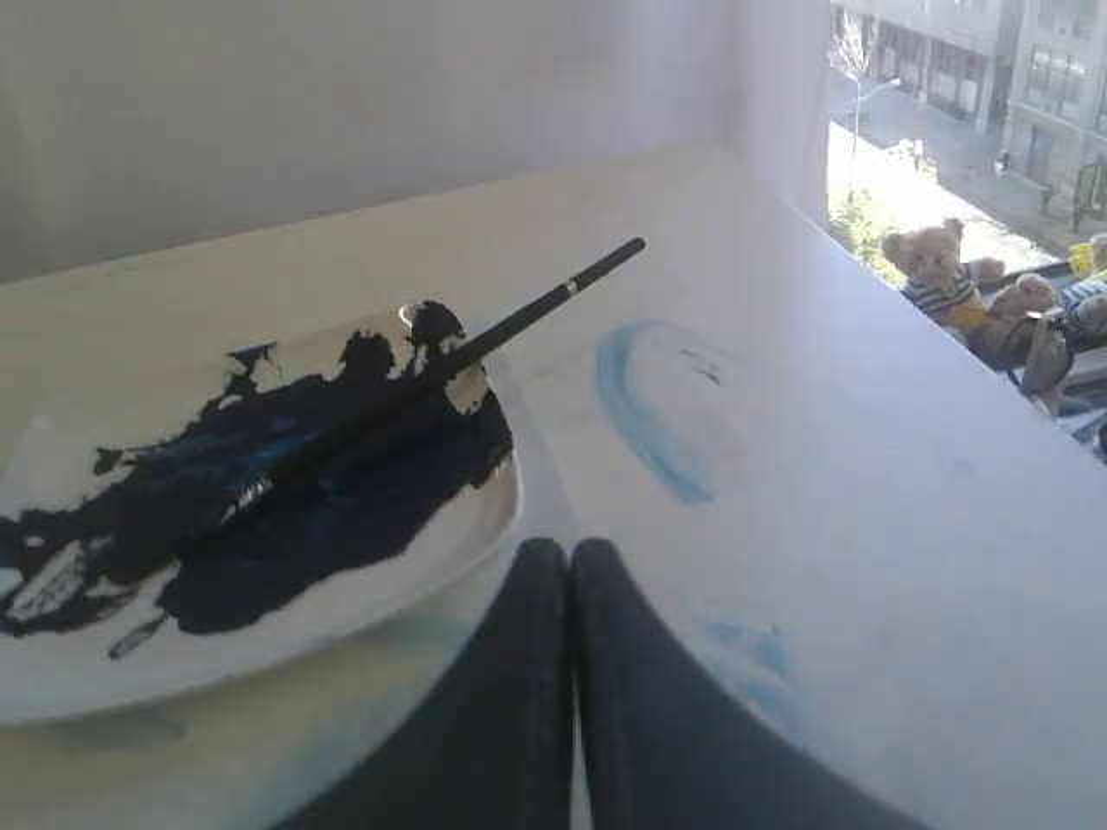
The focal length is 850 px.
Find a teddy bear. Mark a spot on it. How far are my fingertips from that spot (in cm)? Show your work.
Where the fingertips would meet: pixel (562, 617), depth ≈ 12.0 cm
Teddy bear: pixel (943, 293), depth ≈ 151.2 cm
Ahead = object depth − fingertip depth = 151.2 − 12.0 = 139.2 cm
Right of the fingertips ≈ 68.8 cm
Down from the fingertips ≈ -18.3 cm
Distance = √(ahead² + right² + down²) = √(139.2² + 68.8² + (-18.3)²) = 156.3 cm
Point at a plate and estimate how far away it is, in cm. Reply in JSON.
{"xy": [116, 466], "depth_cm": 43.7}
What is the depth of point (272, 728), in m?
0.298
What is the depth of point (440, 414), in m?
0.435
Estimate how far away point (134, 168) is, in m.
0.737
